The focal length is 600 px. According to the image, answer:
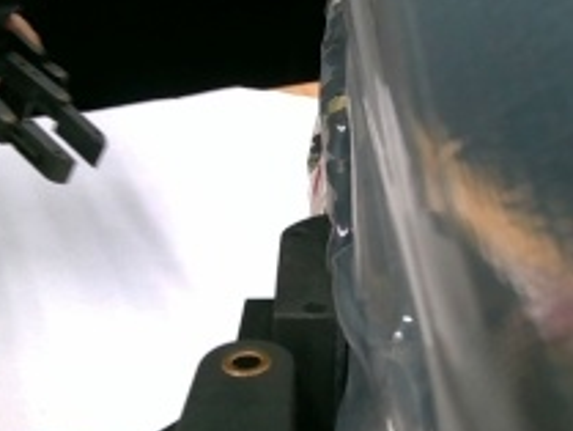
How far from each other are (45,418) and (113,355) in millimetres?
60

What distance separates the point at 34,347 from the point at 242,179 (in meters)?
0.253

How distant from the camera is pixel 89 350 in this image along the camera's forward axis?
0.431 metres

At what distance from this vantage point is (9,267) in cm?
48.5

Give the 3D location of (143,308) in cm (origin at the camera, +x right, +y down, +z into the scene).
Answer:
(-10.9, 7.2, 46.4)

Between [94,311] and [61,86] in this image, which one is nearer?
[61,86]

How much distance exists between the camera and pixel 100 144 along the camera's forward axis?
0.405m

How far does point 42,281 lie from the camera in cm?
47.6

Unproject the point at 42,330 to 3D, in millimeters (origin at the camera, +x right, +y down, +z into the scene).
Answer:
(-176, 83, 440)

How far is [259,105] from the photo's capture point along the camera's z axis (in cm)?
71.5

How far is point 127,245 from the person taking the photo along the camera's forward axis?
514 mm

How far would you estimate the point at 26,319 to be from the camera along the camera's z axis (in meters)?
0.448

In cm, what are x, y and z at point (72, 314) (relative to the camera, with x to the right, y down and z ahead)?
(-15.9, 7.4, 45.4)

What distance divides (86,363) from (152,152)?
261 millimetres

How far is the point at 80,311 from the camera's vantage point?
45.8cm

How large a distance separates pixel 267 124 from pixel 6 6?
13.46 inches

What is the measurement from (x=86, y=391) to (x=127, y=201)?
0.201 metres

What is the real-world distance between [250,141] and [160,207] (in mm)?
144

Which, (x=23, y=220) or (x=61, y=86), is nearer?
(x=61, y=86)

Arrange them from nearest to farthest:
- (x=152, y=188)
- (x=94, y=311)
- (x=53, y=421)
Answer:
(x=53, y=421)
(x=94, y=311)
(x=152, y=188)

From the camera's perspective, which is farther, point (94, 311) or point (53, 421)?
point (94, 311)

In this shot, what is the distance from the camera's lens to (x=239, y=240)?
0.533m

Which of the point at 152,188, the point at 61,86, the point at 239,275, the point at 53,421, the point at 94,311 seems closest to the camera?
the point at 53,421
